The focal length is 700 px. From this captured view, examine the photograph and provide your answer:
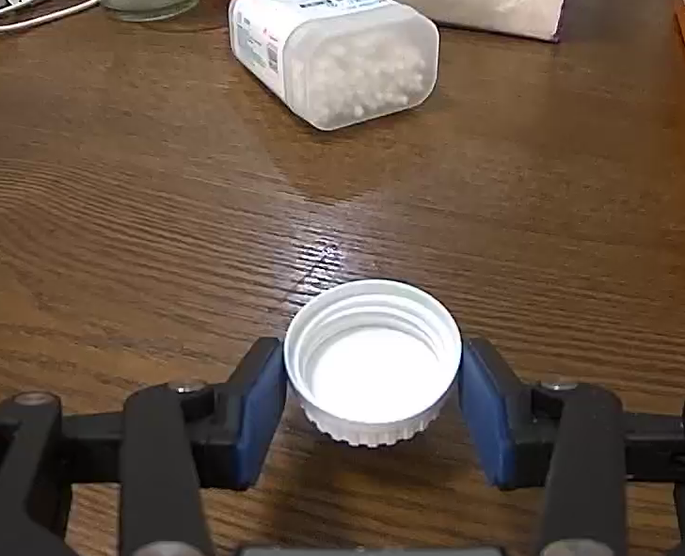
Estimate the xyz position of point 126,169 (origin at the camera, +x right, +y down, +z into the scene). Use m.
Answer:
(-0.085, -0.041, 0.266)

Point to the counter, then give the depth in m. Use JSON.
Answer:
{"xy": [98, 196], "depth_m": 0.254}

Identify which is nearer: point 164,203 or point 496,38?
point 164,203

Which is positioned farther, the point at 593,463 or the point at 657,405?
the point at 657,405

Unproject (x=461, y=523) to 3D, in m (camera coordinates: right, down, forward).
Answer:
(0.028, 0.060, 0.162)

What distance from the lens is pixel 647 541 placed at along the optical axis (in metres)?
0.154

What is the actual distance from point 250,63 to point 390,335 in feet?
0.617

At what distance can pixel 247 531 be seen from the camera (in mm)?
160

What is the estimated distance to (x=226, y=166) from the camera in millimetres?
268

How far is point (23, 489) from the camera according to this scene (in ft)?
0.243

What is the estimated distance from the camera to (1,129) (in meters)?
0.288

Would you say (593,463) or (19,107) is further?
(19,107)

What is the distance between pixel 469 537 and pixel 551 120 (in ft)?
0.664

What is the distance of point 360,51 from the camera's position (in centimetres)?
27.4

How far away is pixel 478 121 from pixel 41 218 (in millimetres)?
184

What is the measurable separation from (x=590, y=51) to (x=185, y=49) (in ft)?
0.716

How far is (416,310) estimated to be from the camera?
0.511 feet

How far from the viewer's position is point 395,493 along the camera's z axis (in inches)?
6.62
